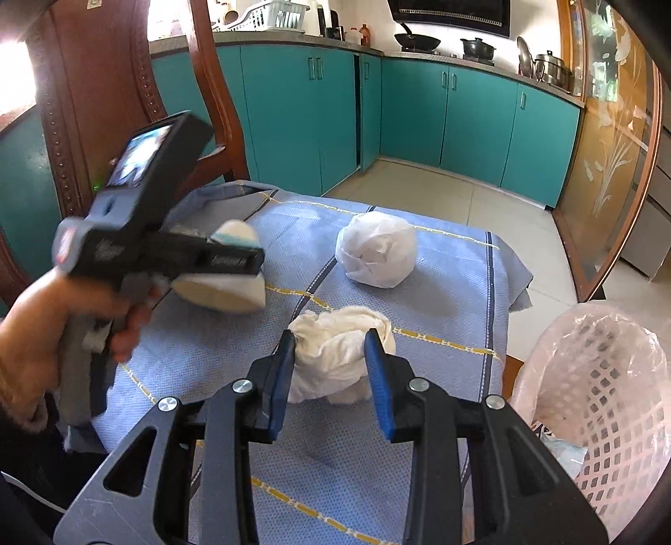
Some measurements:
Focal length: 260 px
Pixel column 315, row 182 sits 1.103m from the camera.
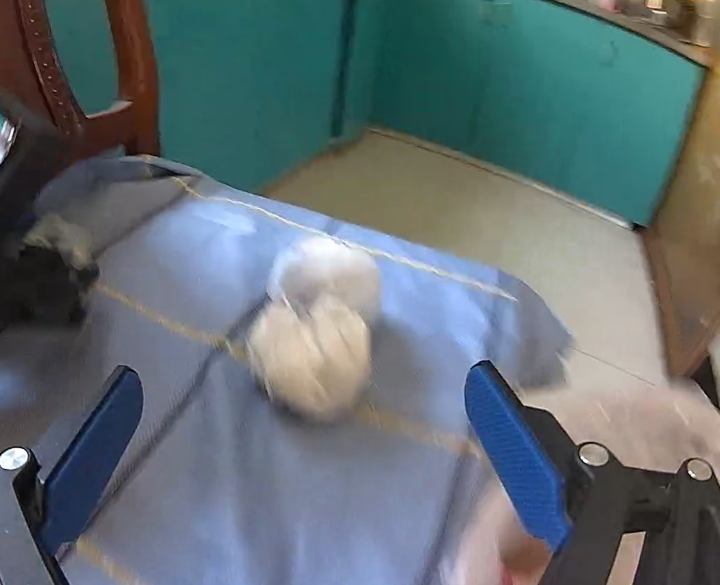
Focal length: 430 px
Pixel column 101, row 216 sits 0.348m from the camera.
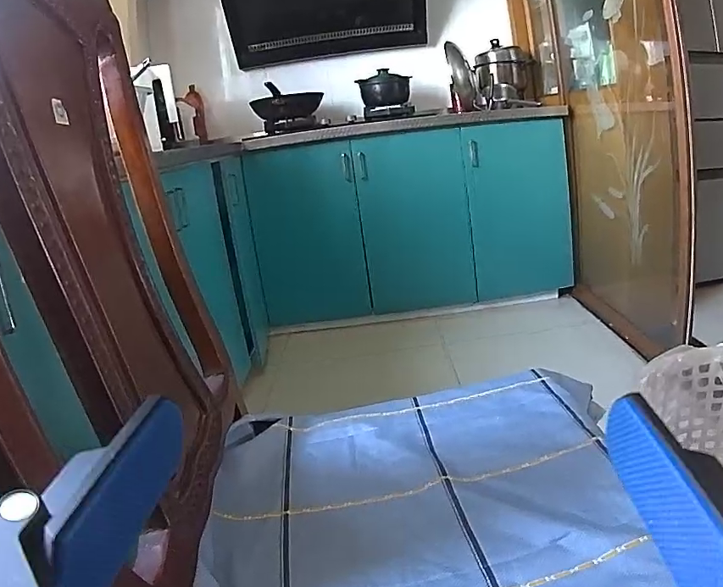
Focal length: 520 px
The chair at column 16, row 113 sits 0.287m from the camera.
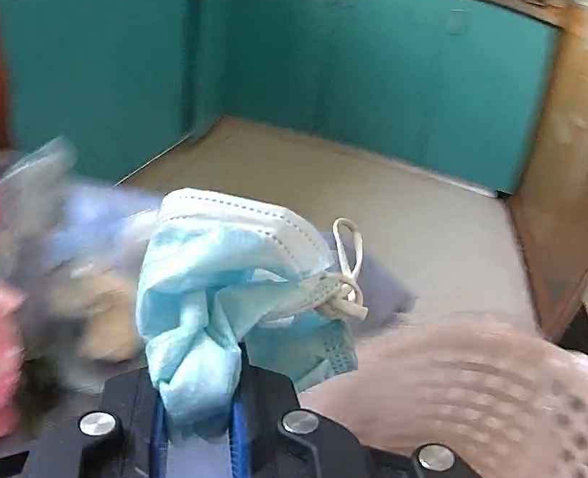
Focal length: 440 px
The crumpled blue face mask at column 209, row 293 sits 0.105m from the camera.
